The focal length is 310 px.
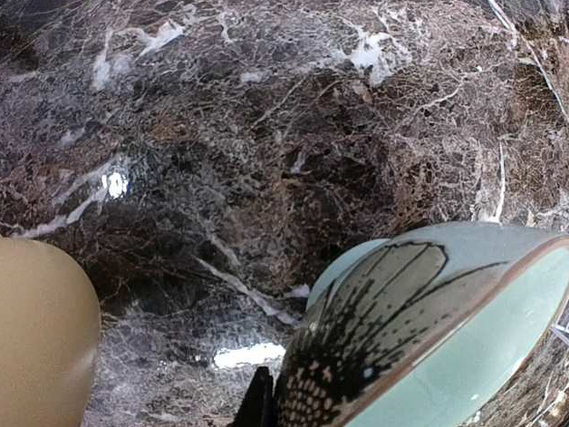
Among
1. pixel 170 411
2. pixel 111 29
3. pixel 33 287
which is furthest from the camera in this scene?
pixel 170 411

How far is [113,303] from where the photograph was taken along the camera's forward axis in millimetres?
118

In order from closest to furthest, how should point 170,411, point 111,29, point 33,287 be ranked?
1. point 33,287
2. point 111,29
3. point 170,411

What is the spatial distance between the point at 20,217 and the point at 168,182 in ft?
0.243

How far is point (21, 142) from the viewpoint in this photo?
0.099m

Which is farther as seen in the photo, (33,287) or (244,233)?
(244,233)

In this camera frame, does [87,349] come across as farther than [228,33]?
No

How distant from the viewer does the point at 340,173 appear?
130 mm

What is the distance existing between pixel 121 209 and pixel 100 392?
0.097 m

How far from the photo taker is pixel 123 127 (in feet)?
0.357

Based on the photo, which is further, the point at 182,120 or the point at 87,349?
the point at 182,120

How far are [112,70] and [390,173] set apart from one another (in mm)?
128

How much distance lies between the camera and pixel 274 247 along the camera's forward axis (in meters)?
0.129

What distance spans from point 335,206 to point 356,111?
0.042m

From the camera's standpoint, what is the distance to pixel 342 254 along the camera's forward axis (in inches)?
5.35

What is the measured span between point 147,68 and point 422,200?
137mm

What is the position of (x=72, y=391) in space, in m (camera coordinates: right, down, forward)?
(-0.060, 0.051, 0.064)

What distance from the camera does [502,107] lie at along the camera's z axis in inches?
5.74

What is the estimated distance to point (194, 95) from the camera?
0.371 feet

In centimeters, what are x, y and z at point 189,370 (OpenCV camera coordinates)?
(-4.4, 7.4, 12.9)

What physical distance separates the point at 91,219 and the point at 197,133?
0.187 ft

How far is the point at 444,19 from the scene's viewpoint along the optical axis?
13.1cm

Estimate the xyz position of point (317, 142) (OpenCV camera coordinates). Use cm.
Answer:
(1.4, -2.9, 12.6)
